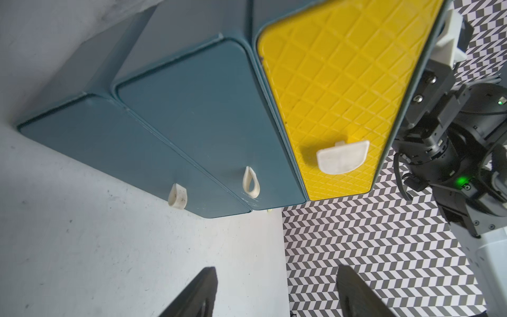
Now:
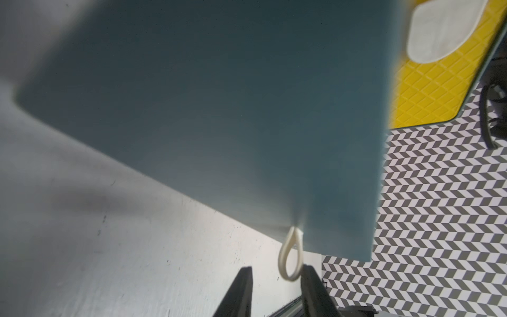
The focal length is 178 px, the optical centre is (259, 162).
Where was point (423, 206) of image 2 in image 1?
[369, 224]
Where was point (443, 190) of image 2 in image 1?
[382, 208]
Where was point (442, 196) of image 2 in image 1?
[382, 213]
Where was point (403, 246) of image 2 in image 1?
[358, 265]
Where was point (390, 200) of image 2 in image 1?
[342, 221]
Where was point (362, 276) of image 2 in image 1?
[328, 302]
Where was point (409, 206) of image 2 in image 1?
[359, 225]
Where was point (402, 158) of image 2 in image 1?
hidden
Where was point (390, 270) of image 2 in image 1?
hidden
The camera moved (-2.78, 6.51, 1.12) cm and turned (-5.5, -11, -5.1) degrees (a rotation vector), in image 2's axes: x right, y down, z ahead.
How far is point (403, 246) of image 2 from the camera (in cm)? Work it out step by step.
Match in image 1: (358, 265)
Lens distortion: small, but non-square pixels can throw off triangulation
Depth by eye ≈ 59.1 cm
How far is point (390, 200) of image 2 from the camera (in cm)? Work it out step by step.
Match in image 1: (342, 221)
Lens distortion: small
With the camera's turn undone = (342, 221) rotated by (5.5, 11, 5.1) degrees = (379, 217)
Shift in y = 217 − 200 = 17 px
Pixels from centre = 217 − 162 = 55 px
Depth = (focal length × move down − pixels from centre × move ahead) ÷ shift = (178 × 6.51 − 55 × 1.12) ÷ 17 = (1158.78 − 61.6) ÷ 17 = 1097.18 ÷ 17 = 64.5 cm
